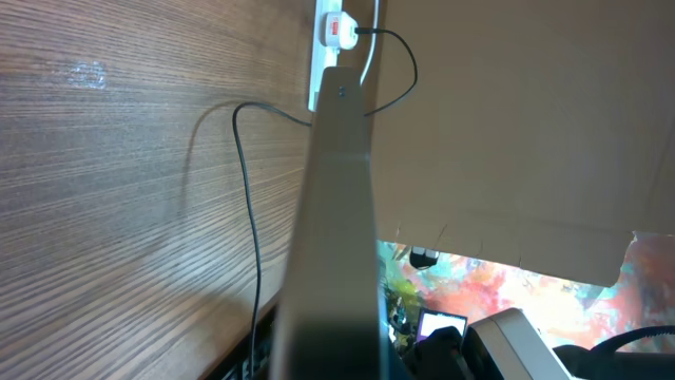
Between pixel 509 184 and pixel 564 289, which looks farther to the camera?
pixel 564 289

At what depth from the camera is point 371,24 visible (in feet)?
2.522

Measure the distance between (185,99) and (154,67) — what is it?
41 millimetres

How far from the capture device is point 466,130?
870 millimetres

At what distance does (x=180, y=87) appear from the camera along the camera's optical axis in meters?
0.305

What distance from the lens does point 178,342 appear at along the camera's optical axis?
14.28 inches

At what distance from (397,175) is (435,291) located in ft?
6.301

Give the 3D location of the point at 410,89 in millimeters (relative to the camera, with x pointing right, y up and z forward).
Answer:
(186, 260, 873)

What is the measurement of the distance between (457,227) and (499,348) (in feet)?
2.763

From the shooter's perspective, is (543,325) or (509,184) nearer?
(509,184)

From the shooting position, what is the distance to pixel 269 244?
0.510m

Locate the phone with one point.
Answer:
(439, 324)

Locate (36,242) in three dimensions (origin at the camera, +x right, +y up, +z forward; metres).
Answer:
(-0.195, -0.033, 0.219)

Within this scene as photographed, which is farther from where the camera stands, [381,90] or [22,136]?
[381,90]

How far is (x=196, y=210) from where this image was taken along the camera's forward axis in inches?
13.86

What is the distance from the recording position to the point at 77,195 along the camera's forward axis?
238 mm

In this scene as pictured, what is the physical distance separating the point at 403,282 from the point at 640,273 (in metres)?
1.518

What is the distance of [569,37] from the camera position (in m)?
0.752
